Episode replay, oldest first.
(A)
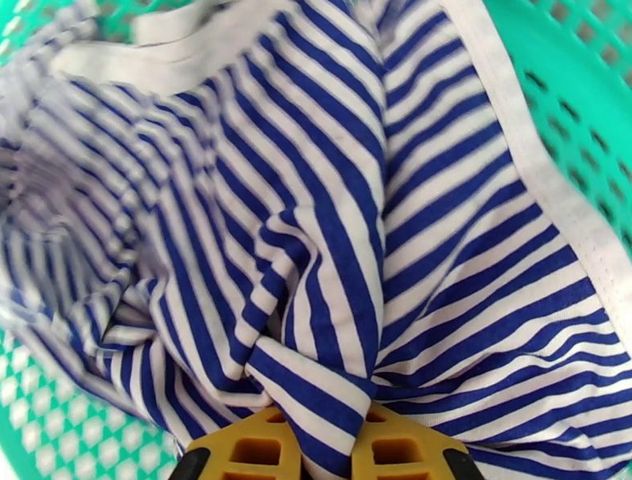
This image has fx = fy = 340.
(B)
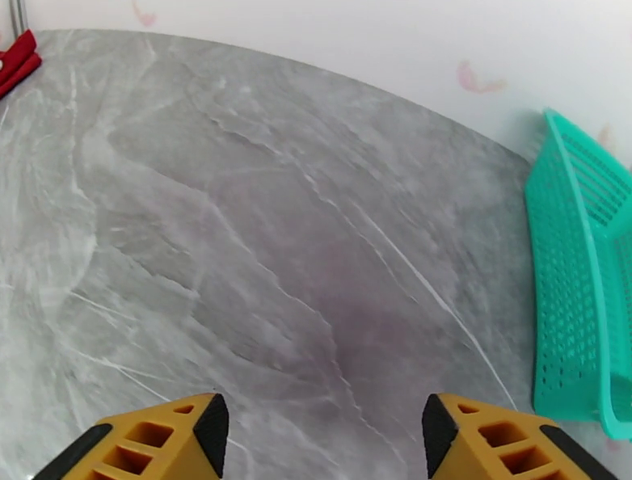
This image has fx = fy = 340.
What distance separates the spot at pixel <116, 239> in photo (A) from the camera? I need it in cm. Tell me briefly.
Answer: Approximately 11.7 cm.
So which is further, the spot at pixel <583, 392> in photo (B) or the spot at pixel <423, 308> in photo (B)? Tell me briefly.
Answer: The spot at pixel <423, 308> in photo (B) is further.
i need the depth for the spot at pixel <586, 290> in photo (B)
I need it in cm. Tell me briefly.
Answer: Around 18.7 cm.
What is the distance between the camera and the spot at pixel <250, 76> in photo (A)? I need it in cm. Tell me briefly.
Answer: Maybe 11.1 cm.
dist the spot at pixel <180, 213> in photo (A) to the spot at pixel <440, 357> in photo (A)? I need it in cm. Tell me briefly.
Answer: Somewhere around 9.9 cm.
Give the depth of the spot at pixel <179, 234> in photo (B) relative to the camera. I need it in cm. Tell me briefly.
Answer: The spot at pixel <179, 234> in photo (B) sits about 24.5 cm away.
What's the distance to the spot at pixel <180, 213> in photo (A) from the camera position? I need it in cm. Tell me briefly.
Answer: Estimated at 11.4 cm.
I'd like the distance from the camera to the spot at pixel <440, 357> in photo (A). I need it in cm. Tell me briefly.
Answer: Depth: 9.7 cm.
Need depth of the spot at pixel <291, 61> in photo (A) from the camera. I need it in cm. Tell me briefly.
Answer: Depth: 11.0 cm.
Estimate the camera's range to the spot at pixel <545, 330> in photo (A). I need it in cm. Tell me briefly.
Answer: That's 9.2 cm.
